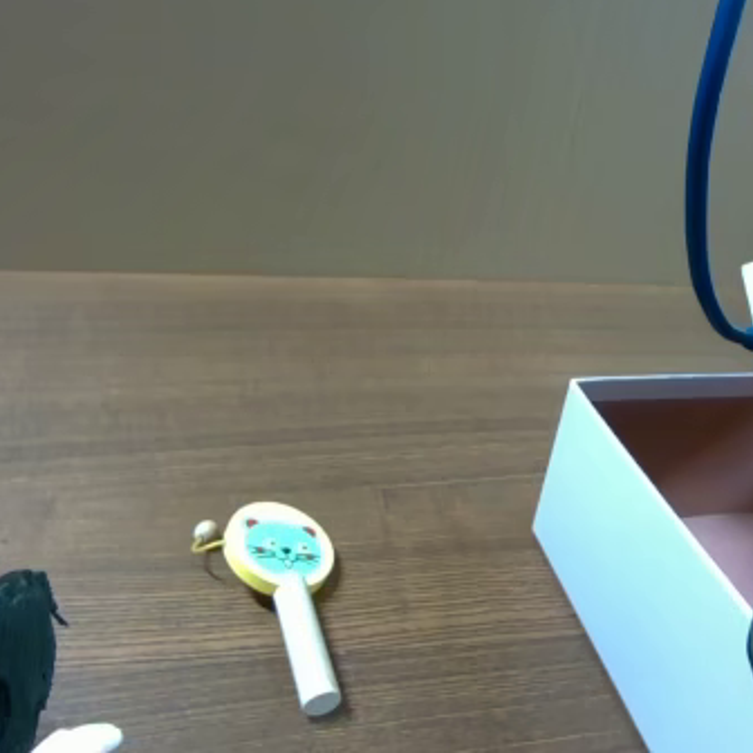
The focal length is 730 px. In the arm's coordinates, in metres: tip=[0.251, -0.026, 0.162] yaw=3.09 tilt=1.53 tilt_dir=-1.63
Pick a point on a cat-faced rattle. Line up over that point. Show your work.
Cat-faced rattle: pixel (279, 552)
Going straight down, the gripper lands: below the image
Error right in the image ≈ -0.040 m
Error up in the image ≈ 0.165 m
Image right, in the arm's axes = (cos(yaw), sin(yaw)) = (cos(3.09), sin(3.09)) = (-0.999, 0.052)
Image up, in the arm's axes = (-sin(yaw), cos(yaw)) = (-0.052, -0.999)
Move = error right × image right + error up × image up = -0.040 × (-0.999, 0.052) + 0.165 × (-0.052, -0.999) = (0.031, -0.167) m
Goal = tip + move = (0.251, -0.026) + (0.031, -0.167) = (0.282, -0.193) m
Distance to move = √(0.031² + (-0.167)²) = 0.170 m
Already lined up (within 0.02 m)? 0.170 ≥ 0.02, so no
